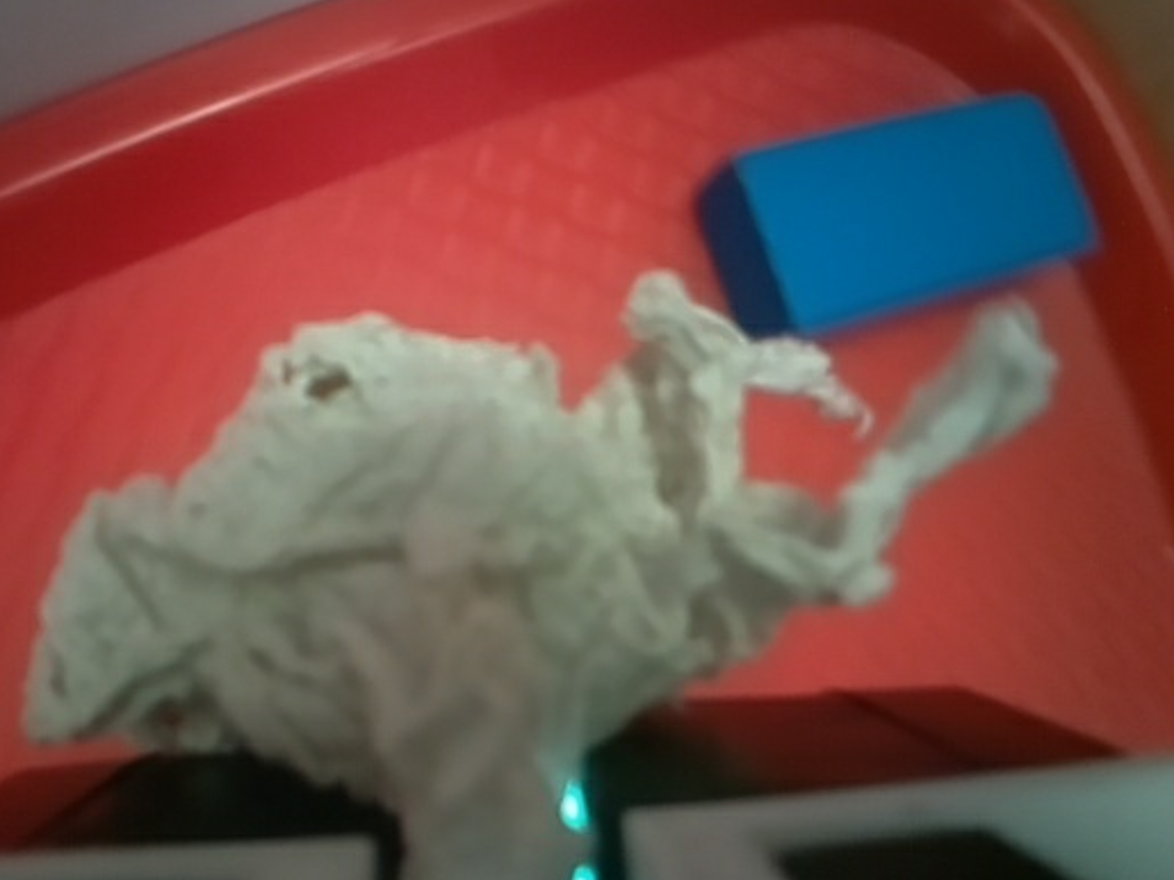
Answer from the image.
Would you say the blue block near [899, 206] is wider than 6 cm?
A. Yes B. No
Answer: B
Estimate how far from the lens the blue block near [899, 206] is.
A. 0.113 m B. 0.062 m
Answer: A
